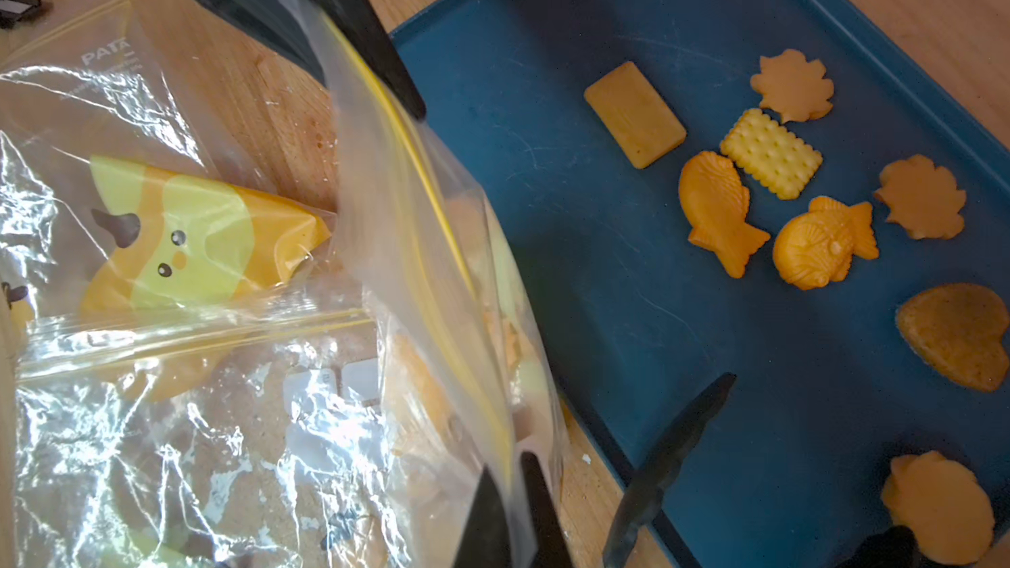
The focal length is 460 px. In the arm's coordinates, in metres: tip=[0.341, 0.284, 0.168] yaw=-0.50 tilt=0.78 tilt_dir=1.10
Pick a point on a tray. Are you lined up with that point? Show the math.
Tray: at (580, 281)
Going straight down, the gripper lands at: (522, 421)
Offset right in the image ≈ 0.032 m
Offset up in the image ≈ 0.067 m
Image right, in the arm's axes = (cos(yaw), sin(yaw)) = (cos(-0.50), sin(-0.50)) = (0.878, -0.479)
Image up, in the arm's axes = (-sin(yaw), cos(yaw)) = (0.479, 0.878)
Move = offset right * image right + offset up * image up = 0.032 * (0.878, -0.479) + 0.067 * (0.479, 0.878) = (0.060, 0.043) m
New position = tip + move = (0.341, 0.284) + (0.060, 0.043) = (0.401, 0.327) m
Length of the move = sqrt(0.060^2 + 0.043^2) = 0.074 m
Lined up (within 0.02 m)? 0.074 >= 0.02, so no
